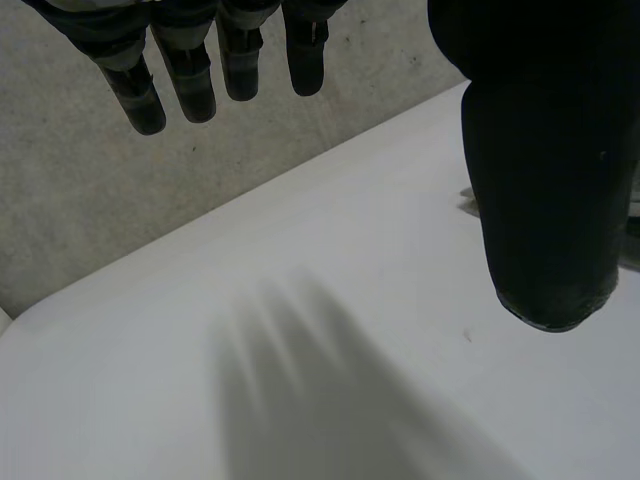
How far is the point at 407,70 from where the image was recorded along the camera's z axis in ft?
2.324

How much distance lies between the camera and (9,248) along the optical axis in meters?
0.566

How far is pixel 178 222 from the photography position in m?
0.641

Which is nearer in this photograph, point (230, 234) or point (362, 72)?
point (230, 234)

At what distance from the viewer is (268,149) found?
0.660 m

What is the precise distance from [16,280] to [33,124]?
0.232 meters

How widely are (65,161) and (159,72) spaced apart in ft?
0.614

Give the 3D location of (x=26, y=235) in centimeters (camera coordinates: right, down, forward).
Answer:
(-43.1, -1.2, 57.0)

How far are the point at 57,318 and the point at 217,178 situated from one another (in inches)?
11.85

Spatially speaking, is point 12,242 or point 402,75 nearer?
point 12,242

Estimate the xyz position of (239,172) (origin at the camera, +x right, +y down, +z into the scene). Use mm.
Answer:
(-135, -118, 654)

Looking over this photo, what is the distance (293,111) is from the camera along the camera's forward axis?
0.657 metres

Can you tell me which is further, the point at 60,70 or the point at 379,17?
the point at 379,17

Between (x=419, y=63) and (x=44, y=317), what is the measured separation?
725mm

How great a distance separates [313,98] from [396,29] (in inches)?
7.62

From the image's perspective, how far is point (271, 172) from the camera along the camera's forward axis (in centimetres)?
67.2

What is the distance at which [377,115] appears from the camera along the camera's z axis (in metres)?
0.713

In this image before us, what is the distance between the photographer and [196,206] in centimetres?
64.5

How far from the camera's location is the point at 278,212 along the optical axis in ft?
1.682

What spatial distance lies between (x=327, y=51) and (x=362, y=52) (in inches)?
2.55

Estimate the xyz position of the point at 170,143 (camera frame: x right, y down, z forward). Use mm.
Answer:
(-232, -154, 604)
